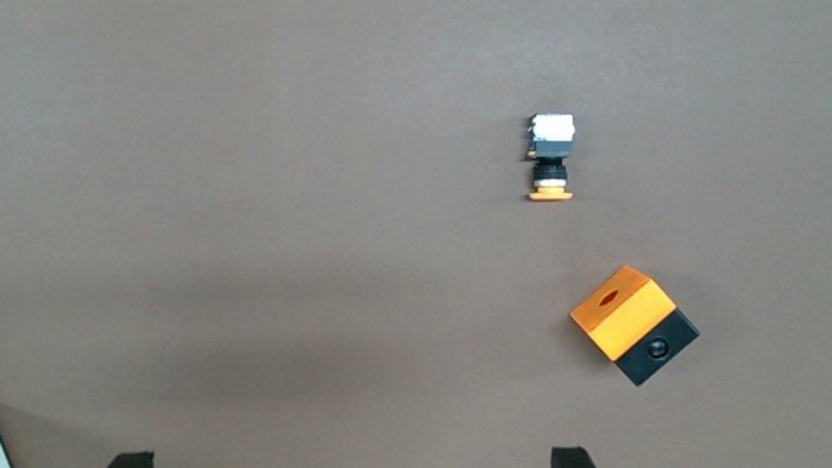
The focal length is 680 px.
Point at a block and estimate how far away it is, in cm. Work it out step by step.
Pixel: (630, 317)
Endpoints: (600, 285), (668, 360)
Size in the image = sqrt((668 - 600)^2 + (360 - 285)^2) = 101 px
True size: about 9.1 cm
Distance = focal length * true size / size in the image = 680 * 9.1 / 101 = 61.3 cm
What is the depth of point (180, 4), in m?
0.631
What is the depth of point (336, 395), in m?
0.664
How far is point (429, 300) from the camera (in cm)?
65.2
